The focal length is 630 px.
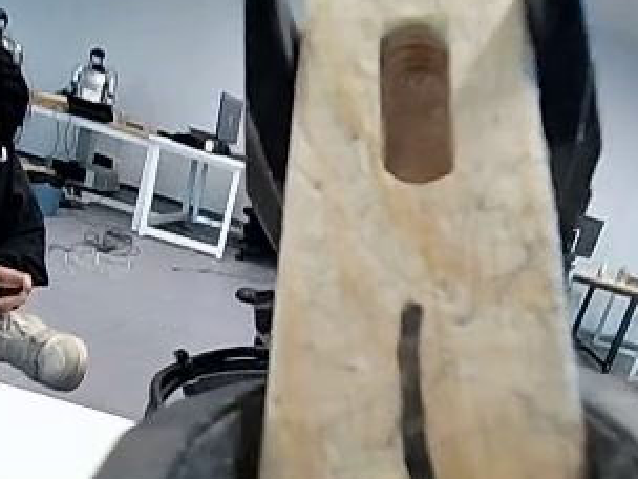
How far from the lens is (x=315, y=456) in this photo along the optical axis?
0.249 ft

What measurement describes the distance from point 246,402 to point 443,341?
0.088 feet

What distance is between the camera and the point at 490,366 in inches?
3.06

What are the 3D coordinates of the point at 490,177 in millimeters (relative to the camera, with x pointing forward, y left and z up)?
(88, -24, 9)

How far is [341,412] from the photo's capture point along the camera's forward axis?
0.256 ft

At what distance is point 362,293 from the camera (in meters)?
0.085

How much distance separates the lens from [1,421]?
0.604 m

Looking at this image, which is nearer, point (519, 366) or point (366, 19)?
point (519, 366)

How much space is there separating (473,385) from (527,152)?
0.034 m

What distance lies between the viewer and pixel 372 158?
0.092m

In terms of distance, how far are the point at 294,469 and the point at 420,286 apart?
0.094 ft

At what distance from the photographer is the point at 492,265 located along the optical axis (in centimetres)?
8.3

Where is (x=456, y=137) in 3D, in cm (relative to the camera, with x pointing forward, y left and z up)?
(9.1, -2.0, 1.4)

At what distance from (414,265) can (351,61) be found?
34 millimetres

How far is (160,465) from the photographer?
0.068 m

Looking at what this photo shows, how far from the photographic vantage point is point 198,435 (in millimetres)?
73

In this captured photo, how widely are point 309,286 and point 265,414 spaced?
18mm

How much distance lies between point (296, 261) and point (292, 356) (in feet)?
0.044

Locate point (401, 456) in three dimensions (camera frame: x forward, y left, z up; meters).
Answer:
(0.075, -0.010, -0.027)
